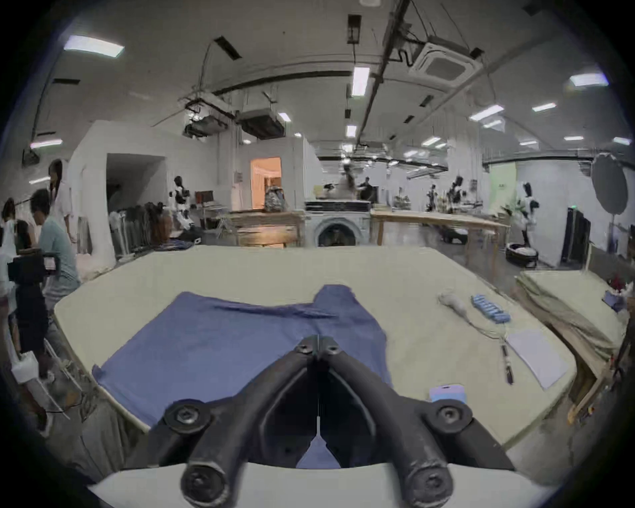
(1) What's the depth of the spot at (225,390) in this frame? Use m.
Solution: 0.26 m
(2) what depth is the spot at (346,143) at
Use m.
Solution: 7.66 m
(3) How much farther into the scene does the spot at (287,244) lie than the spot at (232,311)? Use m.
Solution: 1.43 m
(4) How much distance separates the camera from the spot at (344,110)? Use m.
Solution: 7.05 m
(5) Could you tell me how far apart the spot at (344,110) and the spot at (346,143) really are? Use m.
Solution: 1.61 m
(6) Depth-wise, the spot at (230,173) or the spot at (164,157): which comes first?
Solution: the spot at (164,157)
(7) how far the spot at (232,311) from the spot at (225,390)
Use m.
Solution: 0.28 m
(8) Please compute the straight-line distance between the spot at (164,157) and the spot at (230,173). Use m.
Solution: 2.38 m
